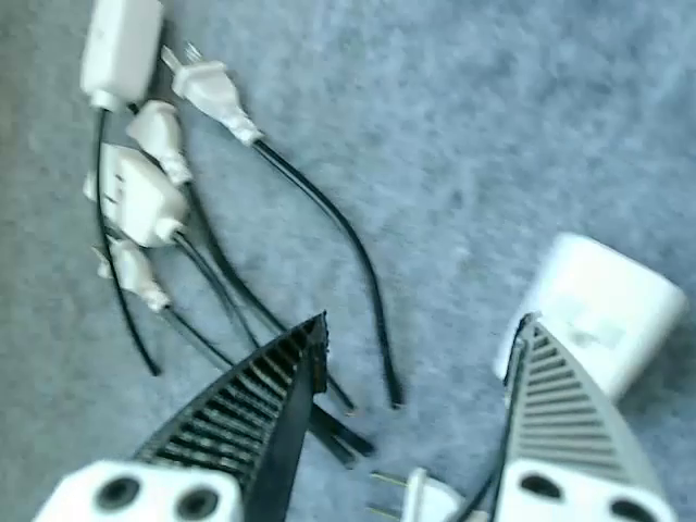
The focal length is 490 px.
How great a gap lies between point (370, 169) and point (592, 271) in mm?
86

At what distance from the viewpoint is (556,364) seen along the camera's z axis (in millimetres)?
104

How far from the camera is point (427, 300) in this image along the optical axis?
0.583 feet

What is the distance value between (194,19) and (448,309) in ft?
0.571

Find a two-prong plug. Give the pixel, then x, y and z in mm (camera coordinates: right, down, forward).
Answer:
(419, 498), at (25, 83, 173)

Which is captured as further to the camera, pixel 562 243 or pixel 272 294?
pixel 272 294

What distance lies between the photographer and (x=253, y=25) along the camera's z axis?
20.9 centimetres

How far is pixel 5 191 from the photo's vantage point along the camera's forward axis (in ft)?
1.033

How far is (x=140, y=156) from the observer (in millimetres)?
236

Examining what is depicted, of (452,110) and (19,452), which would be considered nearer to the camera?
(452,110)

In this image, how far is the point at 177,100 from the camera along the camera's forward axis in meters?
0.234

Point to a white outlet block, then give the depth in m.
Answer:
(592, 311), 0.136 m

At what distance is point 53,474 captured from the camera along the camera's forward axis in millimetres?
300

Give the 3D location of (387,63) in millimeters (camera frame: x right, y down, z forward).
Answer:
(14, -72, 180)

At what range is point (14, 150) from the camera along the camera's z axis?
0.308 metres

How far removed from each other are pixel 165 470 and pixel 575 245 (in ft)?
0.390

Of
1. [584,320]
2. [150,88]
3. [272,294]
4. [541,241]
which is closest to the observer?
[584,320]

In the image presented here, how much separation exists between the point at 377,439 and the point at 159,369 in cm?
12.3

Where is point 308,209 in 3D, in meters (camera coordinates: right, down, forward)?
(-0.016, -0.021, 0.201)
